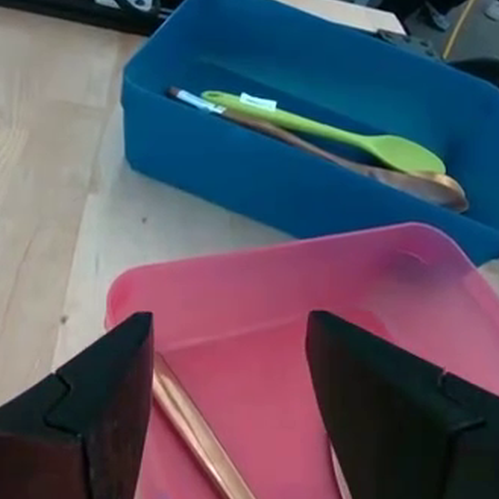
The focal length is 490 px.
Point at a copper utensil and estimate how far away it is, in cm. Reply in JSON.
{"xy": [173, 401], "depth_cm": 23.3}
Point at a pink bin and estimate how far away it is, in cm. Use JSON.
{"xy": [393, 276], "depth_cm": 27.5}
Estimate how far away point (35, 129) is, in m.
0.340
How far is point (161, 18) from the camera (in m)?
0.437
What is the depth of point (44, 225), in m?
0.289
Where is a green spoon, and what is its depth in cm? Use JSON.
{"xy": [407, 158], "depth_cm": 38.1}
